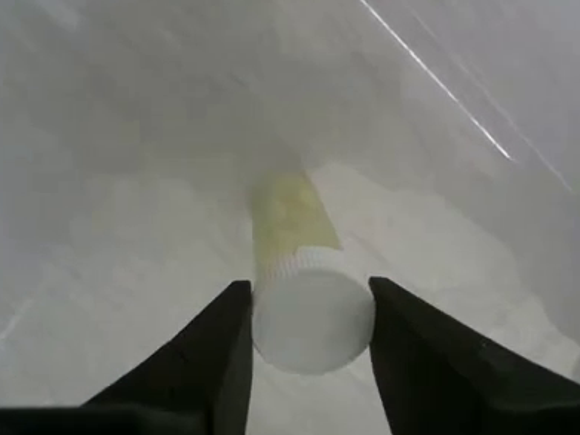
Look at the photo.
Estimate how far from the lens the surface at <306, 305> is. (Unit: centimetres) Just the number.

9.6

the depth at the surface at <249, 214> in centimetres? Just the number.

15.3

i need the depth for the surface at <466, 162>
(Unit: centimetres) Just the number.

15.1

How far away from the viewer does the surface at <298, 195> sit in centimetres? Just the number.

14.0

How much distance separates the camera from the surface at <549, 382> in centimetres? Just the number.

6.4

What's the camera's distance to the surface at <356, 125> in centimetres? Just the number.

14.5

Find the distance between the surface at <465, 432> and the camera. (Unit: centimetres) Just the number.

6.5

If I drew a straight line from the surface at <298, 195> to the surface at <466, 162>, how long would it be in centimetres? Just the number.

5.4

